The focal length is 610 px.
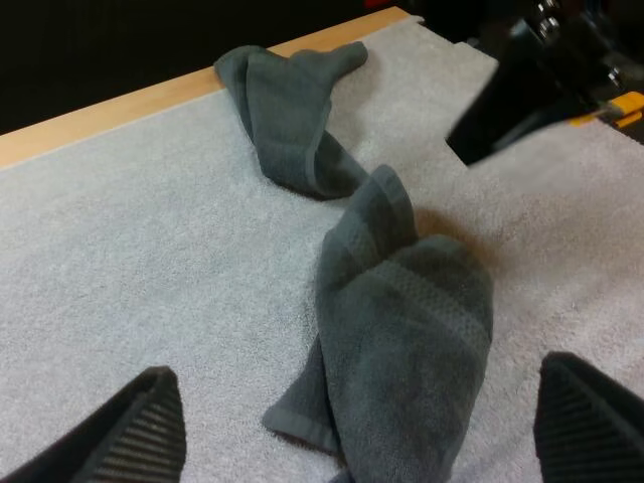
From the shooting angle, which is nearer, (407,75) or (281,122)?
(281,122)

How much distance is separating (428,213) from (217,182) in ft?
0.672

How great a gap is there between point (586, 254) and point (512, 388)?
17.1cm

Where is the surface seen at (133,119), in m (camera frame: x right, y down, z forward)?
(-0.213, -0.142, 0.655)

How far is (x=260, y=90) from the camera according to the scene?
2.159 feet

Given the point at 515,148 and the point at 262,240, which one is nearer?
the point at 262,240

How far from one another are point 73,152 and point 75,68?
5.69 inches

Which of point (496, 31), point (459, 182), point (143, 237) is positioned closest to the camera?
point (143, 237)

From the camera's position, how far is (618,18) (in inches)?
10.98

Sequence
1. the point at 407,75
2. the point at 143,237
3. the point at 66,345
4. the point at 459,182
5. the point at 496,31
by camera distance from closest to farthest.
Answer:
the point at 66,345 < the point at 143,237 < the point at 459,182 < the point at 407,75 < the point at 496,31

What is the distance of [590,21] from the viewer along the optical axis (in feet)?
0.916

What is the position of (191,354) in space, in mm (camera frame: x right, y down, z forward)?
(-107, 76, 460)

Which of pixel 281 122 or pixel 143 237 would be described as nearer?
pixel 143 237

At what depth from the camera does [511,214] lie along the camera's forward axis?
23.11 inches

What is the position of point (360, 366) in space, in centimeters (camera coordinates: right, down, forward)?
(1.8, 7.8, 41.8)

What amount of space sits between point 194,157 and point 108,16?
0.741ft

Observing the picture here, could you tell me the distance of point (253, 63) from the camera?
2.231ft

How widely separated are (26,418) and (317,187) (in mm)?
300

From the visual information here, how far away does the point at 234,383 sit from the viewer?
445mm

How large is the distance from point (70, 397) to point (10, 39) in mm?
442

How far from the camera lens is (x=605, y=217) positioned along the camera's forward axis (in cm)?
59.2

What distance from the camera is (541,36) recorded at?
296 mm

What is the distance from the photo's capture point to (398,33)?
81.5 cm
